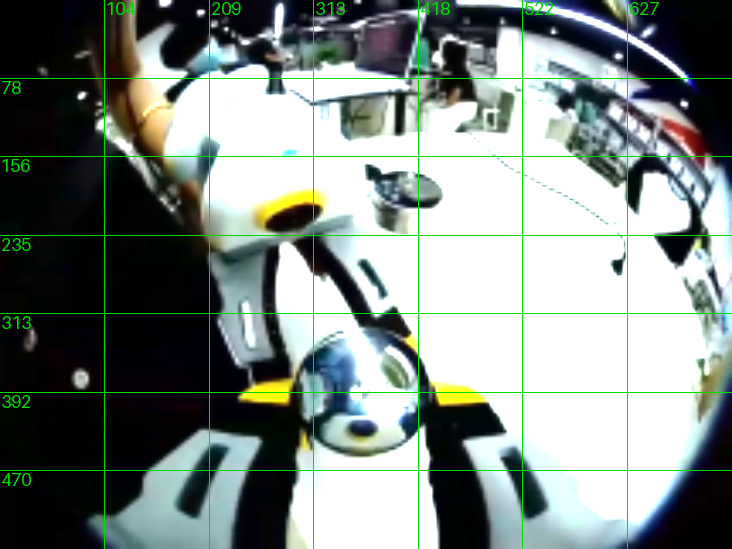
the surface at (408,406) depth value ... 89 mm
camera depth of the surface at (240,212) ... 69 mm
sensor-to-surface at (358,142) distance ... 495 mm
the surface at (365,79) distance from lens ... 550 mm
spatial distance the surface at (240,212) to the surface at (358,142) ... 512 mm
